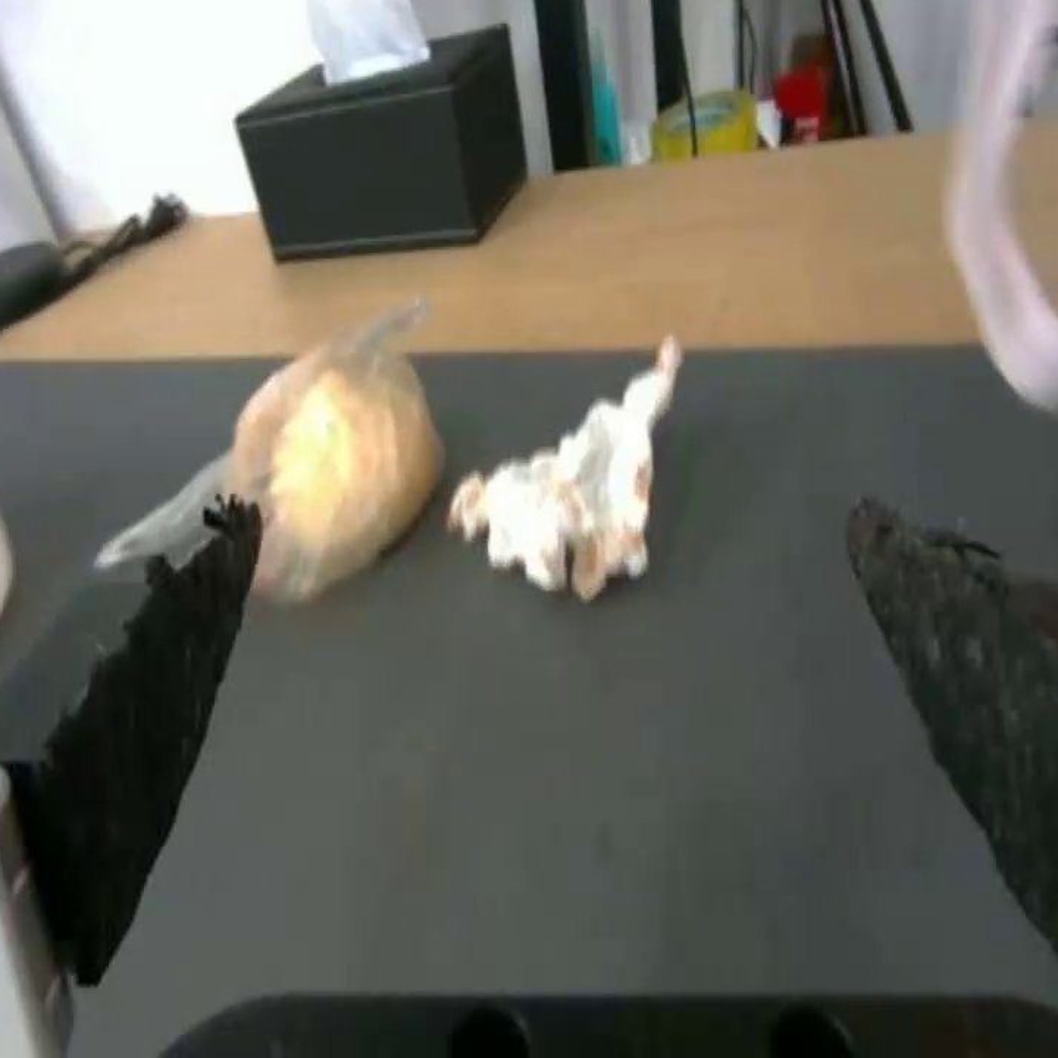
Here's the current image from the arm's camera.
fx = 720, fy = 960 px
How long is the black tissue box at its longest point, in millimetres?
229 mm
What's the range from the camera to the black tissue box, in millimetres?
545 mm
